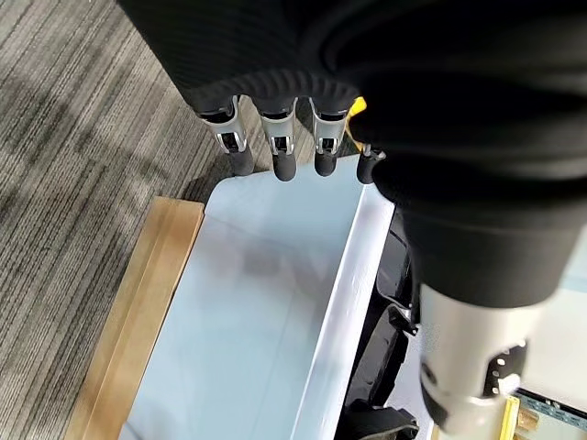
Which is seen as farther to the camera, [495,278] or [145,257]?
[145,257]

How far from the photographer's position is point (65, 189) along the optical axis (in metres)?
0.443

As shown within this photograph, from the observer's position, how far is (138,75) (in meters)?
0.495

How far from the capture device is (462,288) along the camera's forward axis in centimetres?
6.6

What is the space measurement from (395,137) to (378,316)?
8.47 inches

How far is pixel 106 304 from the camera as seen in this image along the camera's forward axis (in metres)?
0.479

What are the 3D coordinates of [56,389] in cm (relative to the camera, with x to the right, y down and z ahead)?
(-38.1, 24.1, 44.4)

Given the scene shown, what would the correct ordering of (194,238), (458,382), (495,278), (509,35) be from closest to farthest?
(509,35), (495,278), (458,382), (194,238)

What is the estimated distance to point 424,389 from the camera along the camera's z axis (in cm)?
10.5

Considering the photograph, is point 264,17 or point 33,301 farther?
point 33,301

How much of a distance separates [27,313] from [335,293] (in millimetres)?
501

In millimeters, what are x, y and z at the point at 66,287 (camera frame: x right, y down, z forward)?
(-362, 81, 443)

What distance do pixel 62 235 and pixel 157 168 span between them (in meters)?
0.178

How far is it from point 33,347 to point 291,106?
1.797ft

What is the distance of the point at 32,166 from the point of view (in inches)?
16.70

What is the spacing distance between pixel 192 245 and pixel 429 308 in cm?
35.5

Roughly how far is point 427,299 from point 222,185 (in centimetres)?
35.1

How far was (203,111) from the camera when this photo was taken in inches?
3.54

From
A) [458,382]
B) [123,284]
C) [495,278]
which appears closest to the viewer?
[495,278]

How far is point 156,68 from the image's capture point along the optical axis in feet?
1.672

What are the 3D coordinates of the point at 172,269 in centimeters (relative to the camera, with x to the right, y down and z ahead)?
(-17.4, 4.6, 39.2)

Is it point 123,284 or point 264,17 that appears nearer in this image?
point 264,17

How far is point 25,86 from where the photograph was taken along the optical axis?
1.382ft
